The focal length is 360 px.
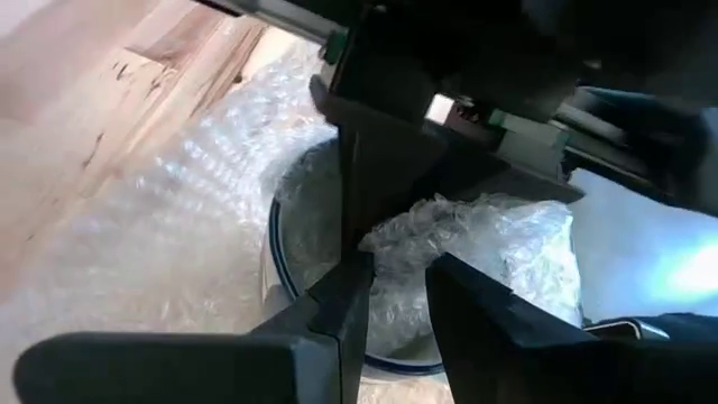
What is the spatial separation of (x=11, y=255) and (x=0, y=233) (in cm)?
1.2

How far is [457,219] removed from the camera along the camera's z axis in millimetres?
116

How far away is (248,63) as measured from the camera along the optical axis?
0.891ft

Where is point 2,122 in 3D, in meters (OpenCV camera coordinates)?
(-0.192, -0.044, 0.193)

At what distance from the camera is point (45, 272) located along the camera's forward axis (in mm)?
167

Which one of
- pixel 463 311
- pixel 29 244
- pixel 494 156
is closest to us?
pixel 463 311

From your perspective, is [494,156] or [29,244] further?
[29,244]

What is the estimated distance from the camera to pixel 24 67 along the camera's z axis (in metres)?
0.212

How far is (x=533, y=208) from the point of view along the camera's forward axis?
117mm

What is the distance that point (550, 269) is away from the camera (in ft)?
0.383

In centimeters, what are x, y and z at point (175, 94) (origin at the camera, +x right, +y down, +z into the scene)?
(-12.3, -7.3, 23.8)

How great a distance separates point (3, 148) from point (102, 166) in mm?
44

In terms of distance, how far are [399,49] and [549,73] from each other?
37 millimetres

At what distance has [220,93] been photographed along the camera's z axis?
0.820 ft

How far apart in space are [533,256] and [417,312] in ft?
0.135

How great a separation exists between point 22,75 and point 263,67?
0.141 metres

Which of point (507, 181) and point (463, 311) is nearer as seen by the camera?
point (463, 311)

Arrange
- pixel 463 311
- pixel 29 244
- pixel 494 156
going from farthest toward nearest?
pixel 29 244
pixel 494 156
pixel 463 311

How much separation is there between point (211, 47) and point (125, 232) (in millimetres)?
155

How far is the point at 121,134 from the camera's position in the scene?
21.2 cm

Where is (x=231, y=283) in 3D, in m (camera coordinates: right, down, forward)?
(-0.069, 0.041, 0.193)

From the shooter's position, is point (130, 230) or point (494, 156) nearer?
point (494, 156)

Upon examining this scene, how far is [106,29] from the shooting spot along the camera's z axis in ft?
0.808
